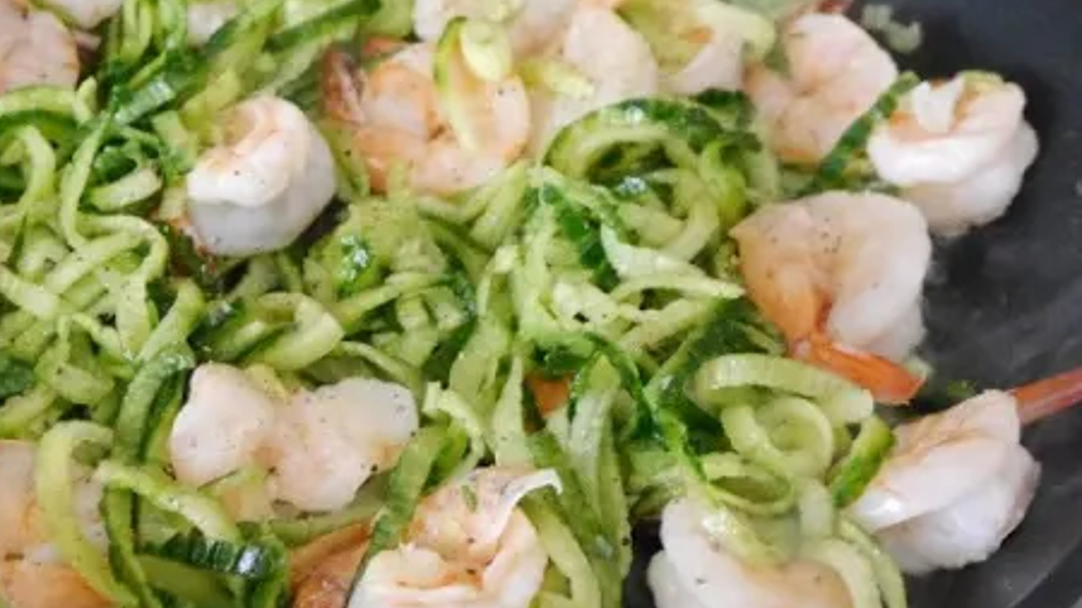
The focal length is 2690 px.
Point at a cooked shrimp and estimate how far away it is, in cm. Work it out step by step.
Location: (289, 438)
Edges: (171, 438), (412, 436)
Apparent size = √((412 - 171)² + (438 - 436)²) = 241 px
Actual size ≈ 4.7 cm
Distance from the camera = focal length × actual size / apparent size = 2690 × 4.7 / 241 = 52.5 cm
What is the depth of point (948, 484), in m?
0.501
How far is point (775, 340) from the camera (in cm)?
55.0
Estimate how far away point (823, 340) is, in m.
0.543
